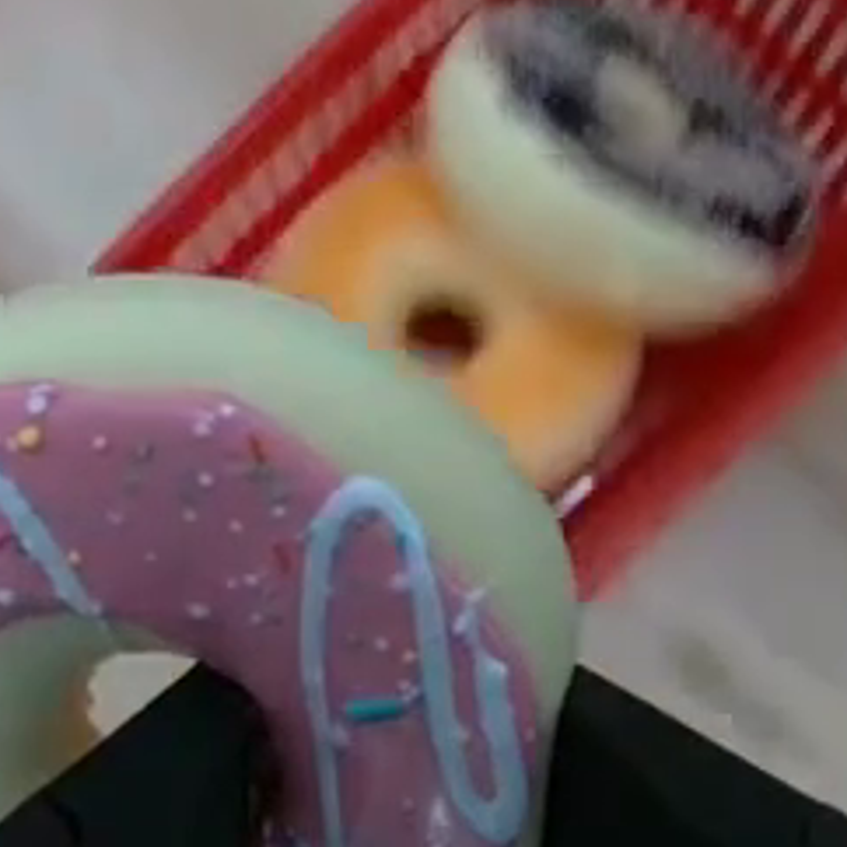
The true width of the donut @ (621, 166) is 8 centimetres.
The donut @ (621, 166) sits 21 centimetres from the camera.
